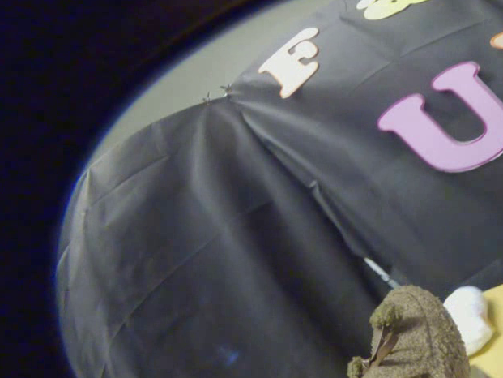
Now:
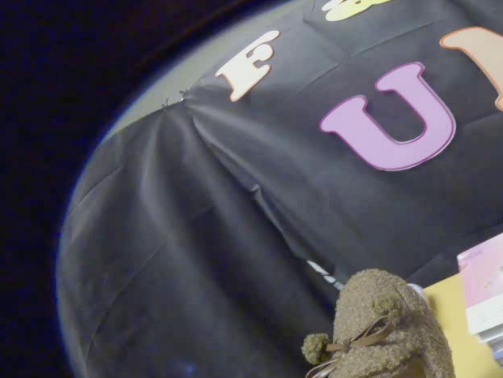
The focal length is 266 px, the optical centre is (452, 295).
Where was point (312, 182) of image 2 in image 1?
[371, 181]
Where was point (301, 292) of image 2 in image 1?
[357, 290]
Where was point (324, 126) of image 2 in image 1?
[382, 124]
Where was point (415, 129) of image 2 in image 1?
[475, 129]
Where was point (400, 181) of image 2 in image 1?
[461, 182]
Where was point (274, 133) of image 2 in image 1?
[329, 131]
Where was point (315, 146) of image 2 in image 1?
[372, 144]
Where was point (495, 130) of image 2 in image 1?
out of view
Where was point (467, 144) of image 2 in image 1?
out of view
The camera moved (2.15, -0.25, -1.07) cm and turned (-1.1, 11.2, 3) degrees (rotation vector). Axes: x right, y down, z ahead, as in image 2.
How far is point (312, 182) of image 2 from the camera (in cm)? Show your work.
In image 1: (371, 181)
Lens distortion: too large to triangulate
Estimated depth ≈ 59.7 cm
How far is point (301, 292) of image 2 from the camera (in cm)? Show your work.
In image 1: (357, 290)
Lens distortion: too large to triangulate
Estimated depth ≈ 68.5 cm
